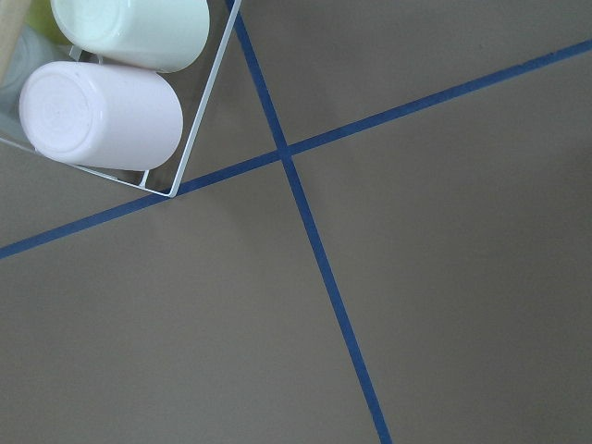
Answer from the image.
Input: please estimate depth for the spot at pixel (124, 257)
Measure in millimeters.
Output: 400 mm
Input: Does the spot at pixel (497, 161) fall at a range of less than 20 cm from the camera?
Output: Nope
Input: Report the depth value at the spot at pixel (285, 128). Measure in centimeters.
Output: 40.0 cm
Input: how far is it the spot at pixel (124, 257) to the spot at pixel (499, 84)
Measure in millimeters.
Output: 382 mm
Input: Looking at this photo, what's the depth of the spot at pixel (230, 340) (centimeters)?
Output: 39.5 cm
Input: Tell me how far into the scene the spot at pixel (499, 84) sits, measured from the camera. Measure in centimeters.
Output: 39.7 cm
